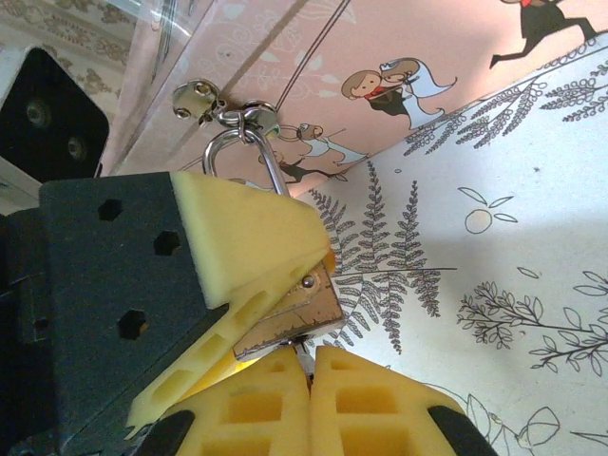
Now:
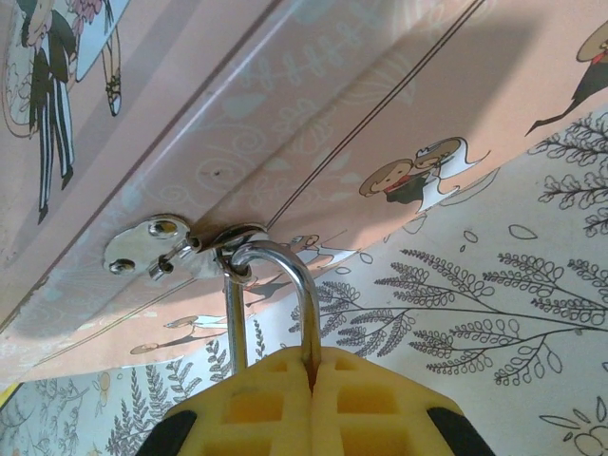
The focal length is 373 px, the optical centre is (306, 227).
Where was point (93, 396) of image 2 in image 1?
hidden
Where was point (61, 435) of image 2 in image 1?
hidden
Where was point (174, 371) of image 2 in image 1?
hidden
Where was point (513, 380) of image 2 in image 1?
out of view
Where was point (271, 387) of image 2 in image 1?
on the gripper
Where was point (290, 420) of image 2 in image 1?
on the gripper
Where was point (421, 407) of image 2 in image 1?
on the gripper
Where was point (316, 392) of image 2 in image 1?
on the gripper
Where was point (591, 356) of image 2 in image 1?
out of view
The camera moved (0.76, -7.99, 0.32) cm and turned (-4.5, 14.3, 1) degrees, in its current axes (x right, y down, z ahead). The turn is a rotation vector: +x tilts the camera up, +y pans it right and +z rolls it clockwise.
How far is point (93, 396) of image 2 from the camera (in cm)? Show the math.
In image 1: hidden, so can't triangulate
Estimated depth ≈ 23.6 cm
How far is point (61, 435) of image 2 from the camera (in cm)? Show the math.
In image 1: hidden, so can't triangulate
Estimated depth ≈ 25.7 cm
